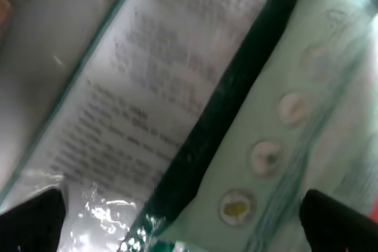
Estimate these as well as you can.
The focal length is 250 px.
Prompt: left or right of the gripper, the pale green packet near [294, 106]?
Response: right

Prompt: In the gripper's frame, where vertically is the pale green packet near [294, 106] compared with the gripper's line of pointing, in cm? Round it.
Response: up 3 centimeters

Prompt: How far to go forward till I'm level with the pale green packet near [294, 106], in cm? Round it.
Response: approximately 2 centimeters

